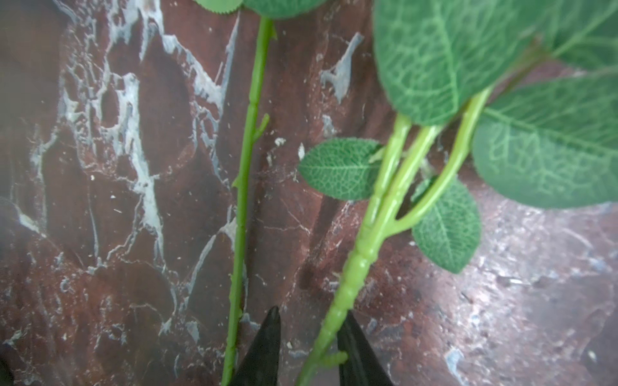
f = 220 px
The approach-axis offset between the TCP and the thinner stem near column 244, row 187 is 0.040 meters.
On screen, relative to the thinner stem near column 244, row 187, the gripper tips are lower.
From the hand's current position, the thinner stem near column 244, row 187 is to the left.
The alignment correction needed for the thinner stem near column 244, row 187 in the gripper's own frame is 0.034 meters left and 0.039 meters up.
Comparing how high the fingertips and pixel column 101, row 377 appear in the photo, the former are higher.
